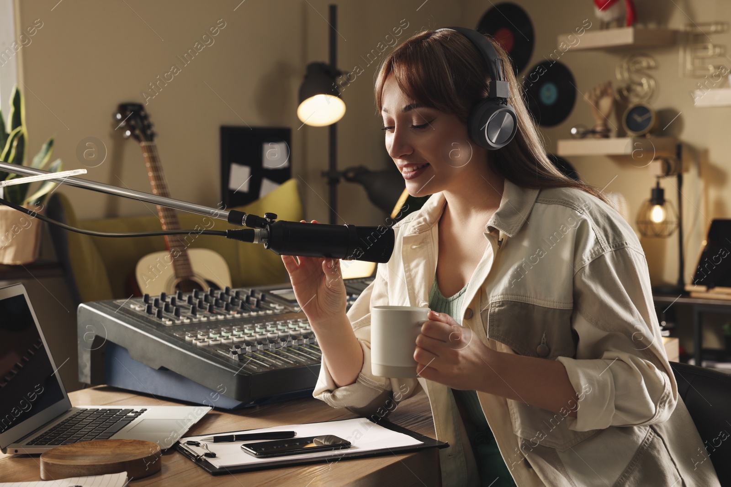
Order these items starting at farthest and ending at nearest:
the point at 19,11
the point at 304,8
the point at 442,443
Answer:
the point at 304,8 → the point at 19,11 → the point at 442,443

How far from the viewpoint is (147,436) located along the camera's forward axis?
1018mm

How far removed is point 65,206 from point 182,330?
1.49 meters

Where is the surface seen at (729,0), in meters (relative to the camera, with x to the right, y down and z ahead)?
(1.96, -1.31, 3.68)

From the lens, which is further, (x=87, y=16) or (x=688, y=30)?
(x=688, y=30)

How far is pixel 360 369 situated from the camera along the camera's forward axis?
122 centimetres

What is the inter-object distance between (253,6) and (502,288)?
9.16 ft

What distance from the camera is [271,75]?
11.7 feet

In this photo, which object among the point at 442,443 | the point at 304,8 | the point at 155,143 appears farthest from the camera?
the point at 304,8

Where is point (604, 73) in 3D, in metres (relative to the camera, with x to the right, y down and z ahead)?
(1.44, -1.03, 4.13)

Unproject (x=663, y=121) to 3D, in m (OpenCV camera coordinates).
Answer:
(1.71, -0.70, 3.92)

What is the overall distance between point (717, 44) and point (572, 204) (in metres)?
3.21

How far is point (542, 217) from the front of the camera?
3.73ft

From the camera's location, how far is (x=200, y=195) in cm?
330

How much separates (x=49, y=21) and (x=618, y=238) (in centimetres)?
242

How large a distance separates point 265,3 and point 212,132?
2.47ft

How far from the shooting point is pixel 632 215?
406 cm

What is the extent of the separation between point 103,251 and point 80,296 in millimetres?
218

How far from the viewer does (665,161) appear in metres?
3.79

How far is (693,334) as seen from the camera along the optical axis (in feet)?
12.6

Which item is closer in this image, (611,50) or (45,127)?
(45,127)

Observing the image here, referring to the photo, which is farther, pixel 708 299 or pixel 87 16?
pixel 708 299

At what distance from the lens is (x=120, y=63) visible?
2.89 meters
